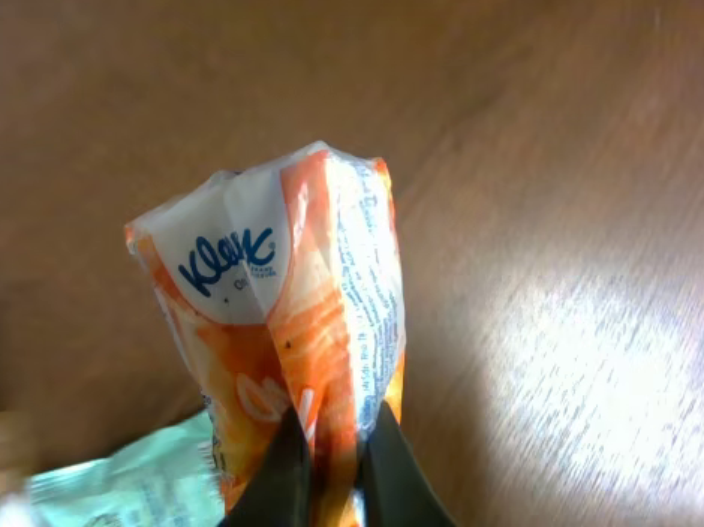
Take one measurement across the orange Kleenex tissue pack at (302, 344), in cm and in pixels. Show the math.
Physical size ≈ 4.1 cm
Endpoints: (195, 378), (403, 314)
Apparent size = √((403 − 195)² + (378 − 314)²) = 218 px
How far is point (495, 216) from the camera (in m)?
0.28
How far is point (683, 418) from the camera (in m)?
0.27
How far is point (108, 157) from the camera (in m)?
0.24
